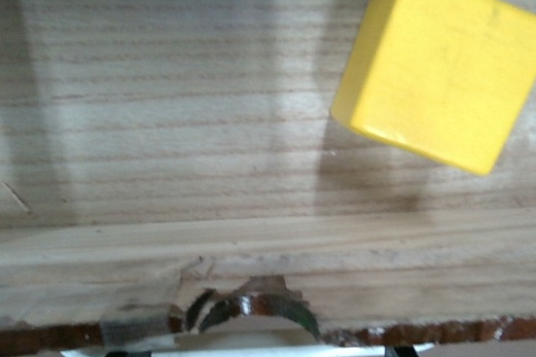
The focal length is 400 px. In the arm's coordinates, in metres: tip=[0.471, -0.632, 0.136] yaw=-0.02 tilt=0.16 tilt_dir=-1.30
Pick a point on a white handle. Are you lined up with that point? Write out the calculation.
White handle: at (248, 355)
Spot straight below the gripper: (267, 352)
Offset right in the picture ≈ -0.008 m
Offset up in the picture ≈ -0.001 m
Picture right, in the arm's axes = (cos(yaw), sin(yaw)) = (cos(-0.02), sin(-0.02)) = (1.000, -0.020)
Picture up, in the arm's axes = (-sin(yaw), cos(yaw)) = (0.020, 1.000)
Move = offset right × picture right + offset up × picture up = -0.008 × (1.000, -0.020) + (-0.001) × (0.020, 1.000) = (-0.008, -0.001) m
New position = tip + move = (0.471, -0.632) + (-0.008, -0.001) = (0.463, -0.633) m
Length of the move = √((-0.008)² + (-0.001)²) = 0.008 m
Lined up (within 0.02 m)? 0.008 < 0.02, so yes
